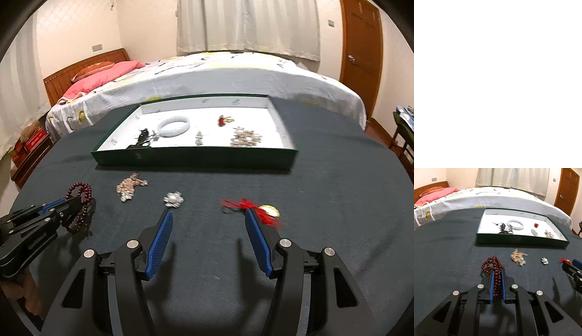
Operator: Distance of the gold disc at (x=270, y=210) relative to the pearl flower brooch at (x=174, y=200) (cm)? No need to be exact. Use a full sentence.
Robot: Taking depth into account, the pearl flower brooch at (x=174, y=200) and the gold disc at (x=270, y=210) are 11 centimeters apart.
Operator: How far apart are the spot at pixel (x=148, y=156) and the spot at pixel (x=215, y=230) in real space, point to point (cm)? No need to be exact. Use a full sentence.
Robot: A straight line from the spot at pixel (x=148, y=156) to the spot at pixel (x=215, y=230) would be 14 centimeters long.
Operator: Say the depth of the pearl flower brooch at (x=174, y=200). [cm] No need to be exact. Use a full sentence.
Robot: The picture puts the pearl flower brooch at (x=174, y=200) at a depth of 18 centimeters.
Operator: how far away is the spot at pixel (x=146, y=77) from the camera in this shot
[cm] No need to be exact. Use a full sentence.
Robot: Relative to the camera, the spot at pixel (x=146, y=77) sits at a depth of 57 centimeters.
